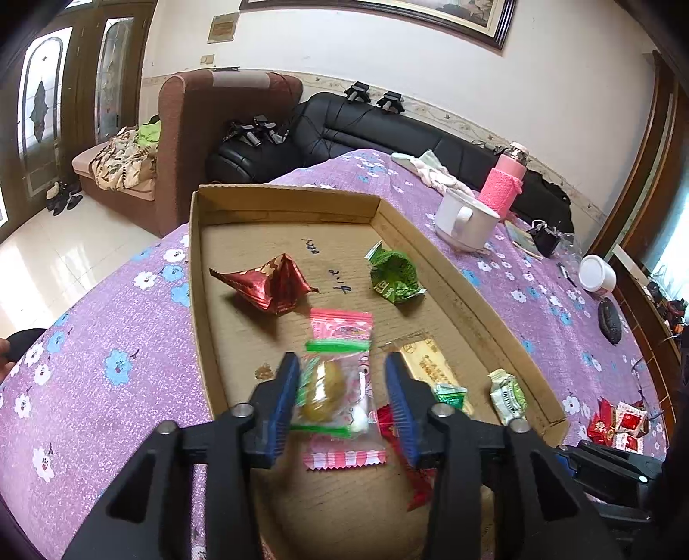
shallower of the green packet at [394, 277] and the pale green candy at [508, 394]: The pale green candy
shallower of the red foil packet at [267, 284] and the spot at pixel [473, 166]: The red foil packet at [267, 284]
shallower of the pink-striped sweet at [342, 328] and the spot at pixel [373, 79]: The pink-striped sweet at [342, 328]
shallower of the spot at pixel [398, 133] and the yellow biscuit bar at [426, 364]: The yellow biscuit bar at [426, 364]
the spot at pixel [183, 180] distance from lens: 101.2 centimetres
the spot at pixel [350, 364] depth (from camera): 13.9 centimetres
